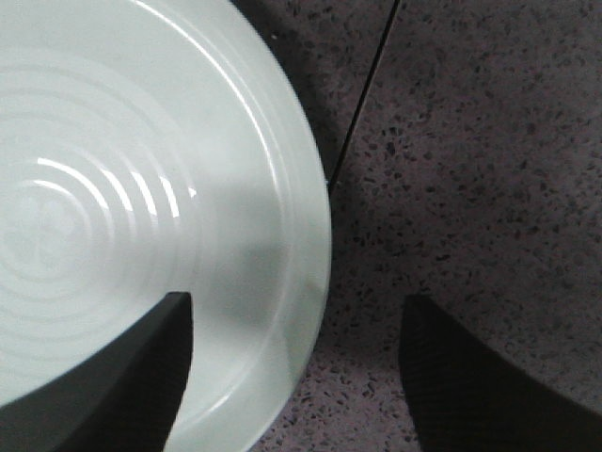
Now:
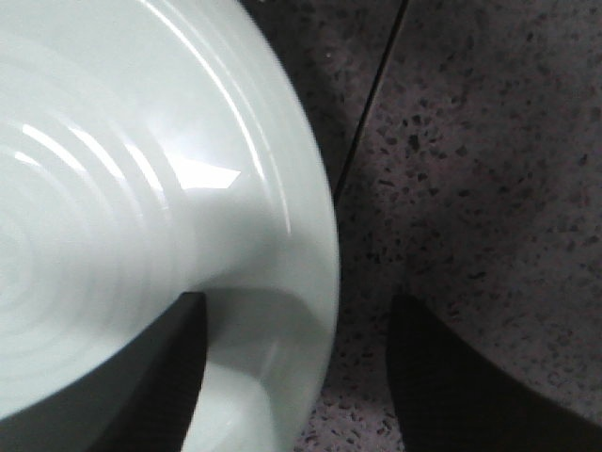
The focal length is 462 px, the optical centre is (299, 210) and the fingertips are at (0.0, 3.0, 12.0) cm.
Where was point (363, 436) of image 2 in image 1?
[351, 398]
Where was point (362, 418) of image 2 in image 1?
[350, 381]
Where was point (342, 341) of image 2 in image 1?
[334, 312]
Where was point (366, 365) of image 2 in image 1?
[353, 334]
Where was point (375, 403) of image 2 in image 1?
[361, 368]
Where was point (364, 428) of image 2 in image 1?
[351, 391]
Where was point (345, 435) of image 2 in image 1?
[336, 396]
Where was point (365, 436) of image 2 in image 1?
[352, 398]
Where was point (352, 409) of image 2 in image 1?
[341, 373]
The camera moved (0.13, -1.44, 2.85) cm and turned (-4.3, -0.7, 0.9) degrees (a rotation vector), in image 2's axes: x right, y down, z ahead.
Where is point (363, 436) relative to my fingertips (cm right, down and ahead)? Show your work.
Same point in image 1: (351, 398)
Lens distortion: small
Without the rotation = (351, 398) rotated by (4.3, 0.7, -0.9) degrees = (358, 358)
Shift in y = 358 - 436 = -78 px
Pixels from centre = 358 - 210 = 148 px
Depth = (focal length * move down - pixels from centre * move ahead) / shift = (462 * (-1.44) - 148 * 2.85) / (-78) = (-665.28 - 421.8) / (-78) = -1087.08 / (-78) = 13.9 cm
Right of the camera = (x - centre x) * depth / focal length = (363 - 299) * 13.9 / 462 = 1.9 cm
Down from the camera = (y - centre y) * depth / focal length = (436 - 210) * 13.9 / 462 = 6.8 cm
Offset = (right, down, depth) - fingertips = (1.9, 6.8, 13.9) - (0.0, 3.0, 12.0) = (1.9, 3.8, 1.9) cm
Would the fingertips close on that exact spot? no
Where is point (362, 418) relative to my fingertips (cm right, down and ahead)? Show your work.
Same point in image 1: (350, 381)
Lens distortion: small
Without the rotation = (350, 381) rotated by (4.3, 0.7, -0.9) degrees = (357, 342)
Shift in y = 342 - 418 = -76 px
Pixels from centre = 342 - 210 = 132 px
Depth = (focal length * move down - pixels from centre * move ahead) / shift = (462 * (-1.44) - 132 * 2.85) / (-76) = (-665.28 - 376.2) / (-76) = -1041.48 / (-76) = 13.7 cm
Right of the camera = (x - centre x) * depth / focal length = (362 - 299) * 13.7 / 462 = 1.9 cm
Down from the camera = (y - centre y) * depth / focal length = (418 - 210) * 13.7 / 462 = 6.2 cm
Offset = (right, down, depth) - fingertips = (1.9, 6.2, 13.7) - (0.0, 3.0, 12.0) = (1.9, 3.2, 1.7) cm
Would the fingertips close on that exact spot? no
